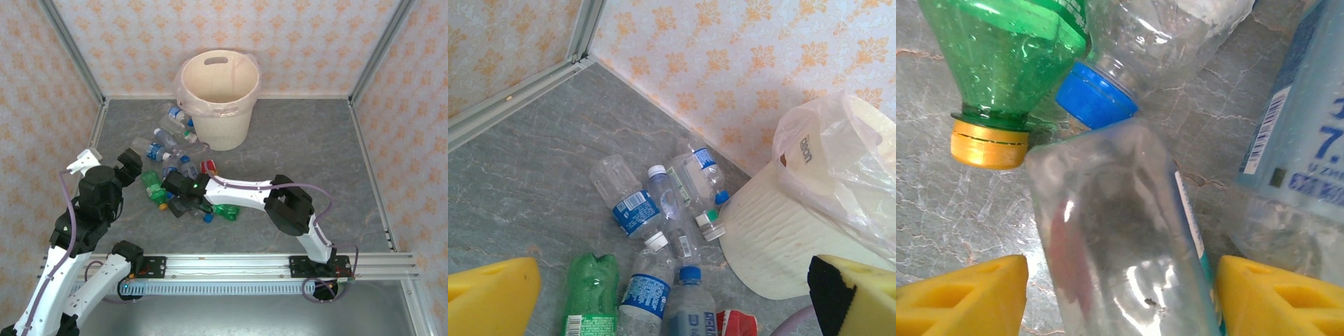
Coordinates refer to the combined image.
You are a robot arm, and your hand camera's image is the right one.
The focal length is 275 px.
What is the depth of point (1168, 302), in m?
0.082
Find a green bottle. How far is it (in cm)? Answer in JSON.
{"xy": [1008, 49], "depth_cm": 9.4}
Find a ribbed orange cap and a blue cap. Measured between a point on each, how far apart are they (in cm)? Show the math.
Ribbed orange cap: pixel (989, 144), depth ≈ 11.0 cm
Blue cap: pixel (1096, 98), depth ≈ 10.1 cm
Gap in the image plane ≈ 4.7 cm
Depth gap = 11.0 - 10.1 = 0.9 cm
Distance = √(gap in the image plane² + depth gap²) = √(4.7² + 0.9²) = 4.8 cm
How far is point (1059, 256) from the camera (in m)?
0.086
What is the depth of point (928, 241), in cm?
14.5
